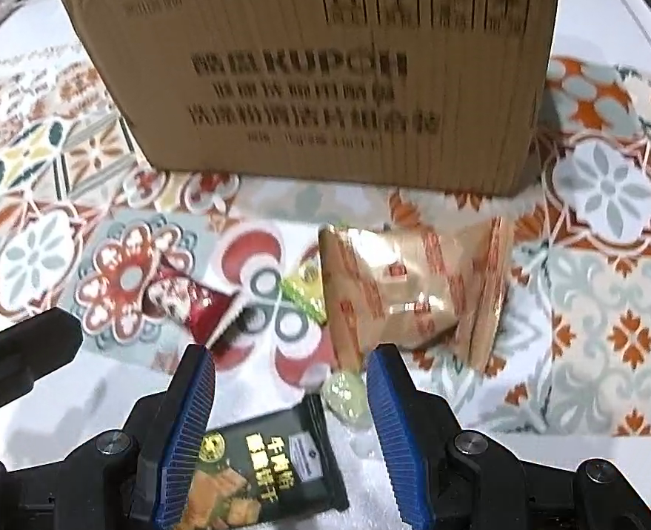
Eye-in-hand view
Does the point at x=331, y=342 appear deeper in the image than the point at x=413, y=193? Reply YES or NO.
NO

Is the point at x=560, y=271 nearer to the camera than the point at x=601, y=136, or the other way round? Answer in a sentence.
I'd say the point at x=560, y=271.

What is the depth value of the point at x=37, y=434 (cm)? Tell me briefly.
About 20.2 centimeters.

